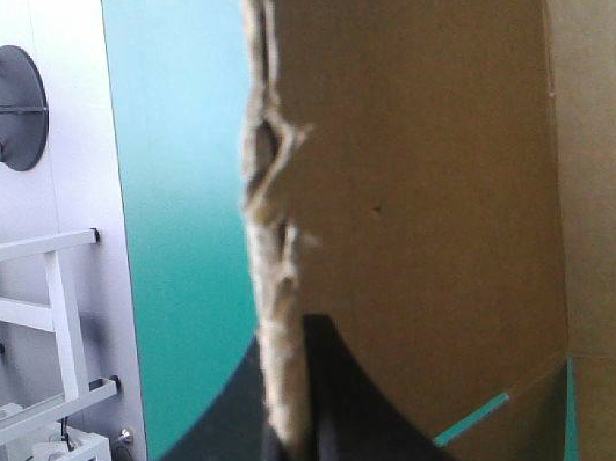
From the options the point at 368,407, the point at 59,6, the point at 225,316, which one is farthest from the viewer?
the point at 59,6

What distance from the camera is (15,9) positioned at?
202.7 centimetres

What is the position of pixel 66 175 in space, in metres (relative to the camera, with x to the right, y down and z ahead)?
(-0.843, -0.193, 1.984)

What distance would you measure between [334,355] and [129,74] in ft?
1.638

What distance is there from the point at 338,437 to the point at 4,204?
8.395ft

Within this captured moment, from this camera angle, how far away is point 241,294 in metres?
0.485

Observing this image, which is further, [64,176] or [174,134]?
[64,176]

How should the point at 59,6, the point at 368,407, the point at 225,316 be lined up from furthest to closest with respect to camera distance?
the point at 59,6
the point at 225,316
the point at 368,407

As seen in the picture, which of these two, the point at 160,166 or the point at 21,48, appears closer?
the point at 160,166

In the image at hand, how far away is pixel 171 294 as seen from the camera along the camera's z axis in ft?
1.798

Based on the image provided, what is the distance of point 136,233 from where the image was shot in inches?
22.36

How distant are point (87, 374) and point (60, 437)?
0.371 m

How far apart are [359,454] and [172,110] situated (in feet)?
1.545

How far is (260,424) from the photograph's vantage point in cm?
7.8

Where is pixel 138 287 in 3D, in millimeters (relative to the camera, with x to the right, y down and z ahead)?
(-172, 58, 580)

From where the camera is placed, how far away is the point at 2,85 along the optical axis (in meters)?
2.162

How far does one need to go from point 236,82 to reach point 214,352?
241 millimetres

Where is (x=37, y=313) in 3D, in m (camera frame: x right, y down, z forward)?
(-1.068, 0.327, 2.265)

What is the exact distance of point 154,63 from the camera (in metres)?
0.508

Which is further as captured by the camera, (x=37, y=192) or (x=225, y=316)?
(x=37, y=192)

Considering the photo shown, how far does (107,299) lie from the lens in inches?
77.33

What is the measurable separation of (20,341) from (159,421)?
2.198 metres

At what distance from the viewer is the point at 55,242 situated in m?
1.996
